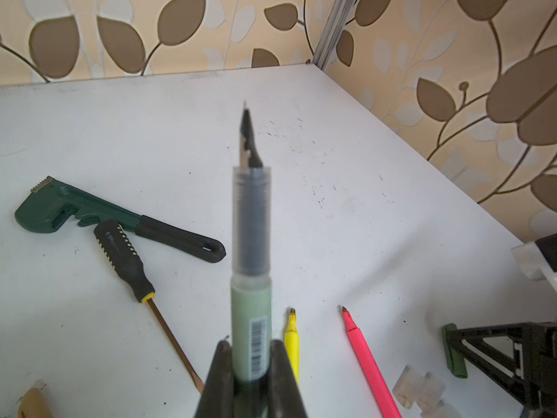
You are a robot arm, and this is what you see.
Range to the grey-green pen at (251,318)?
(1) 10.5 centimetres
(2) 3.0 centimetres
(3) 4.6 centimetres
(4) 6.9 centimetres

4

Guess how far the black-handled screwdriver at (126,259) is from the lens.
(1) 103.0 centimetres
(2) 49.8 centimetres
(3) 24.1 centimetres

3

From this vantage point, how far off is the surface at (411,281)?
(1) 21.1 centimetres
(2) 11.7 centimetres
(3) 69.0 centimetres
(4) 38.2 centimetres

4

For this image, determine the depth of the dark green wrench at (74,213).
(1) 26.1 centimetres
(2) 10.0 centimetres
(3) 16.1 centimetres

1

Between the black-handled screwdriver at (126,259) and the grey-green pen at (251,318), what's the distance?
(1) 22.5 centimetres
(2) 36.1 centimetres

1

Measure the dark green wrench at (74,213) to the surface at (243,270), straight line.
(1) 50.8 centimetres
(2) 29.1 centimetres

2

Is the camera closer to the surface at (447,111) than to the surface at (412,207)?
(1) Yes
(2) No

2

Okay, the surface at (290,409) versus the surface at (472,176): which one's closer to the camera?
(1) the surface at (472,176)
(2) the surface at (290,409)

2

